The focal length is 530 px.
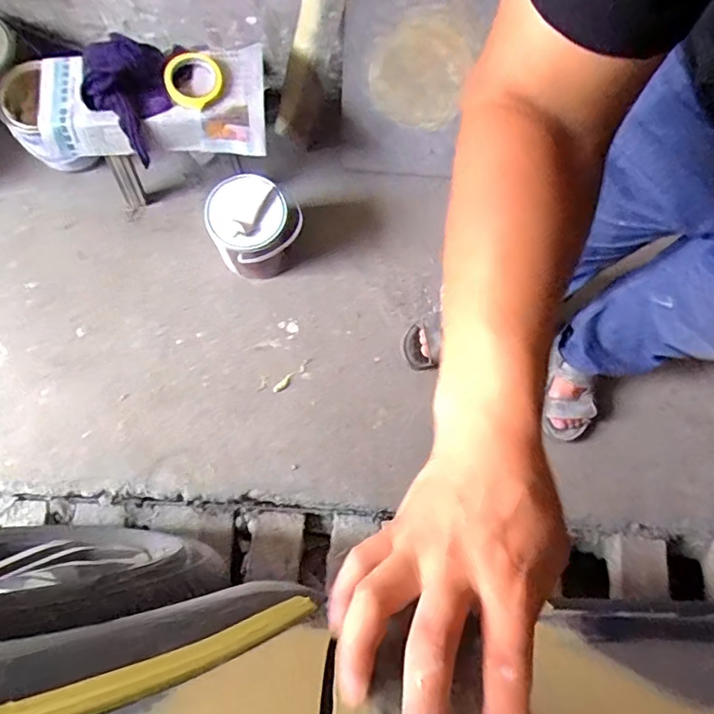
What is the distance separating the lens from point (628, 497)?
1124 millimetres

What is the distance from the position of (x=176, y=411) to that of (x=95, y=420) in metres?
0.160

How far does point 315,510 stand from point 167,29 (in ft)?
3.383

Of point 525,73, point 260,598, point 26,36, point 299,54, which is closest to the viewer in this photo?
point 525,73

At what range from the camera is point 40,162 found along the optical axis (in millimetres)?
1121

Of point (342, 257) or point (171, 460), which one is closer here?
point (171, 460)

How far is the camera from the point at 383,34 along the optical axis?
3.078ft

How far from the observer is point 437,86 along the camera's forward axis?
3.401ft

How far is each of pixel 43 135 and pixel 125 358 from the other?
1.455ft

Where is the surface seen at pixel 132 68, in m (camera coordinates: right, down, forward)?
(-0.364, -0.468, 0.864)

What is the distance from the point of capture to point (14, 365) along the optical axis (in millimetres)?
1089

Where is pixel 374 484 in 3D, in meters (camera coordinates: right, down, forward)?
(0.035, 0.255, 1.069)

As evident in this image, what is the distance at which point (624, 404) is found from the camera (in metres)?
1.198

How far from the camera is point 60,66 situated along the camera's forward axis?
926mm

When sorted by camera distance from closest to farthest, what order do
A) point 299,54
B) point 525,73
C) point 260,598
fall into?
point 525,73 → point 260,598 → point 299,54

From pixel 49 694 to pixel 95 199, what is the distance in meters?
1.076

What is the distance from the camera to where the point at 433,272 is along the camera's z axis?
1.151 meters

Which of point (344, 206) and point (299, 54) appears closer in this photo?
point (299, 54)

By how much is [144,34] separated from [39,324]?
0.641 metres

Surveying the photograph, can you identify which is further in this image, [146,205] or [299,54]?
[146,205]

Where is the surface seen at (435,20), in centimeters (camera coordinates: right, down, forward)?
(14.0, -60.2, 95.3)

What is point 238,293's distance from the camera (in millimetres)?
1153

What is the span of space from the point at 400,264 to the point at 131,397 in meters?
0.633
